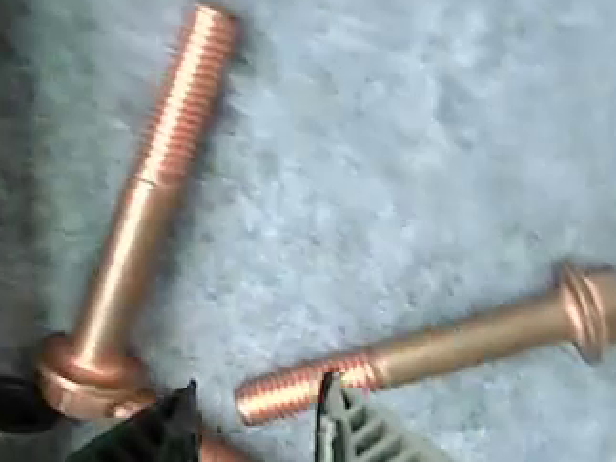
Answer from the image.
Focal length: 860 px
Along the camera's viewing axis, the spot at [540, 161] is 15.9 cm out.
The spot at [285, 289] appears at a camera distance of 16.2 cm.
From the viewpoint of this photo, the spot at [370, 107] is 15.0 cm away.
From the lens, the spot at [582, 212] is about 16.4 cm away.
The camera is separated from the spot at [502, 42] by 14.9 cm.
